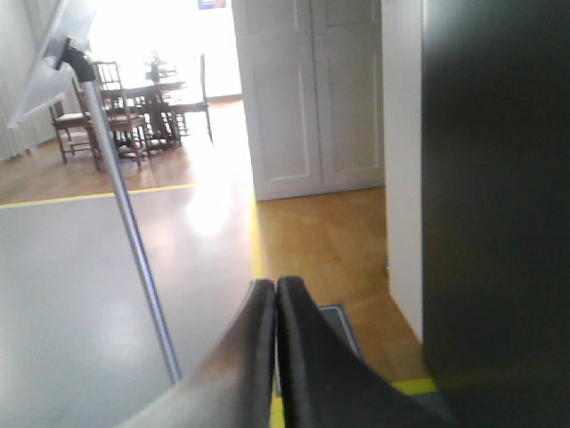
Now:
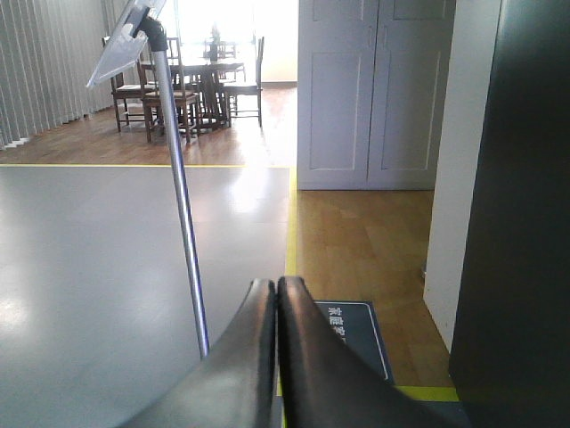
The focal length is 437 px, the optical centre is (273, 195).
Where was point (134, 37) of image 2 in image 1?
[57, 70]
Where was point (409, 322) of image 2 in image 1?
[379, 318]
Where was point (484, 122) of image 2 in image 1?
[423, 117]
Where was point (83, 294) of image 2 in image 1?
[43, 340]
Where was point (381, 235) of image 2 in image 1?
[342, 236]
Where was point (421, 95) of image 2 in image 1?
[363, 96]
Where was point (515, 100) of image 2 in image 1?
[447, 94]
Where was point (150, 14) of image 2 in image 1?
[71, 45]
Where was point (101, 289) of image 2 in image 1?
[62, 332]
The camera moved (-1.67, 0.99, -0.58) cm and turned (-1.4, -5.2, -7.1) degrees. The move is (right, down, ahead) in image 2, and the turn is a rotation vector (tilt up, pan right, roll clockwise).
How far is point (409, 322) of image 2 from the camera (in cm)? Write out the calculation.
Match in image 1: (379, 318)
Lens distortion: small
With the camera's turn undone = (379, 318) rotated by (1.4, 5.2, 7.1) degrees = (405, 324)
Disparity in x = 405 - 409 = -4 px, too small to triangulate
Depth by eye ≈ 160.8 cm
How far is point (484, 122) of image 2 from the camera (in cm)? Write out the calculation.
Match in image 1: (423, 117)
Lens distortion: small
With the camera's turn undone = (423, 117) rotated by (1.4, 5.2, 7.1) degrees = (479, 125)
Disparity in x = 479 - 484 = -5 px, too small to triangulate
Depth by eye ≈ 111.9 cm
